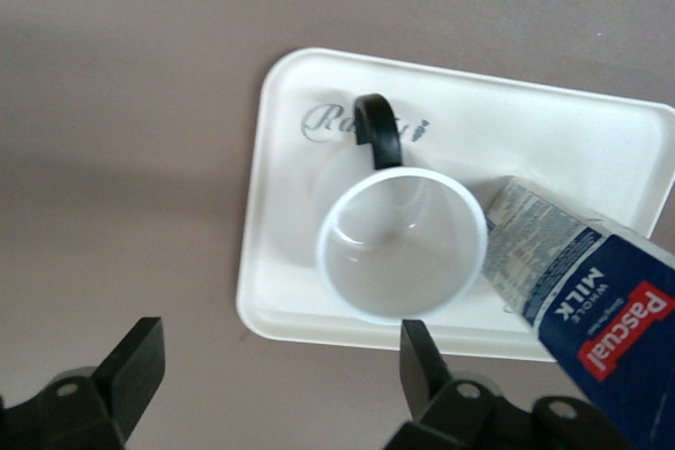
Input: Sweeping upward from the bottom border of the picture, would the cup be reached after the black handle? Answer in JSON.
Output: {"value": "no"}
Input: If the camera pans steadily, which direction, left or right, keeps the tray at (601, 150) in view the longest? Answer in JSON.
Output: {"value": "right"}
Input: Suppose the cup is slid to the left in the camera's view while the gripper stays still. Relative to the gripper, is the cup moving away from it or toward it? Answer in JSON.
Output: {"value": "toward it"}
